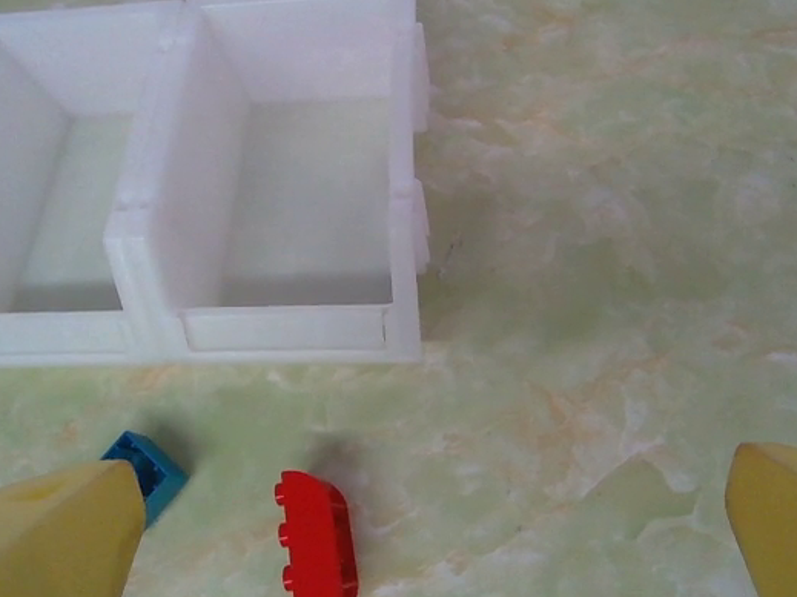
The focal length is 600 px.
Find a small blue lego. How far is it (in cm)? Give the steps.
Position in the image: (162, 476)
Edge pixels: (112, 446), (168, 503)
Apparent span = √((168 - 112)² + (503 - 446)²) = 80 px
Real span ≈ 3.6 cm
Depth = focal length × real span / apparent span = 600 × 3.6 / 80 = 27.0 cm
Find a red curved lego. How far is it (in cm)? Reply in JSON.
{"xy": [315, 533], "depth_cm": 23.6}
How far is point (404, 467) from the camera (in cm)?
27.3
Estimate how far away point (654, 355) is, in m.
0.283
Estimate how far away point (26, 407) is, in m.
0.305
